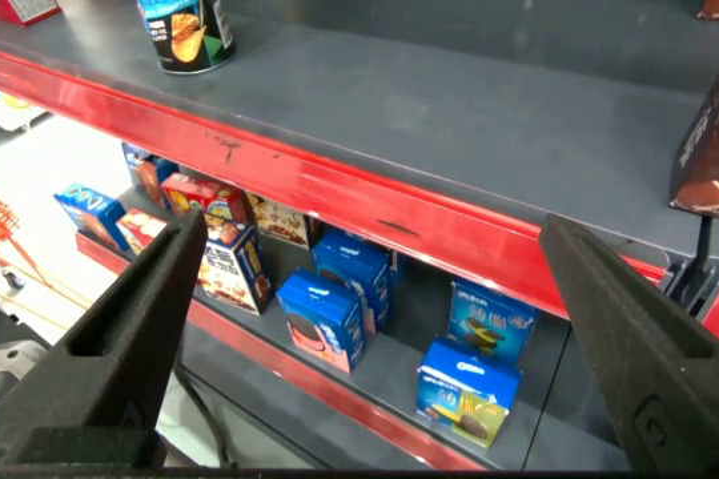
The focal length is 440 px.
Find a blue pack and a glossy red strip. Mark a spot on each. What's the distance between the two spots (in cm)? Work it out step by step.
Blue pack: at (468, 383), depth ≈ 44.5 cm
Glossy red strip: at (296, 371), depth ≈ 62.5 cm
Gap across the image ≈ 20.1 cm
Depth gap = 62.5 - 44.5 = 18.0 cm
Distance = sqrt(gap across the image^2 + depth gap^2) = sqrt(20.1^2 + 18.0^2) = 27.0 cm
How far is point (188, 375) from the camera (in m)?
0.929
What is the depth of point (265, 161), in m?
0.297
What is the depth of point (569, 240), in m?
0.110
